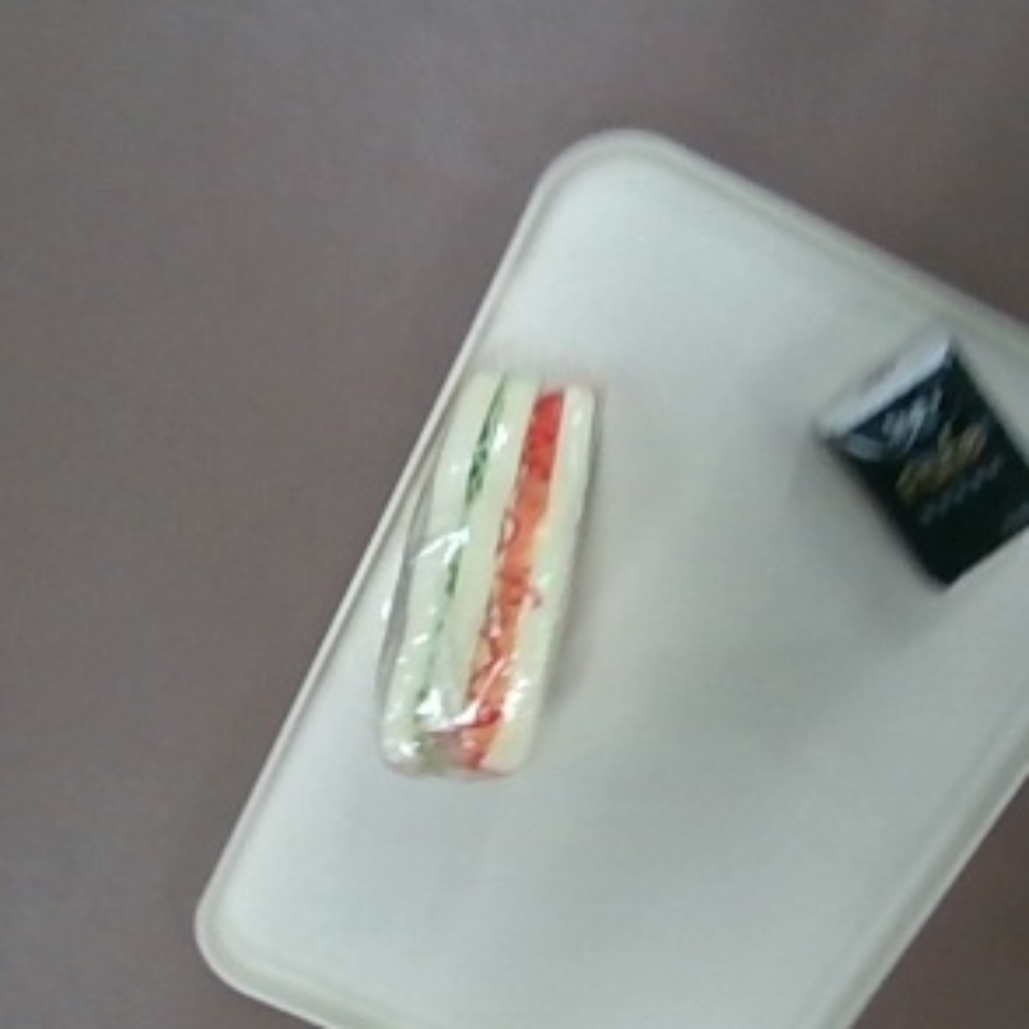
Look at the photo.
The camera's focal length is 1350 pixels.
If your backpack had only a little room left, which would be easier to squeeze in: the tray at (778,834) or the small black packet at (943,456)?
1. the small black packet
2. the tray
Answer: 1. the small black packet
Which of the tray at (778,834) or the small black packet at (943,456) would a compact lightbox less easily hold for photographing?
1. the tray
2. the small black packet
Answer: 1. the tray
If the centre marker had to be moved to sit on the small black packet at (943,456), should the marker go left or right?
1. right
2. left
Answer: 1. right
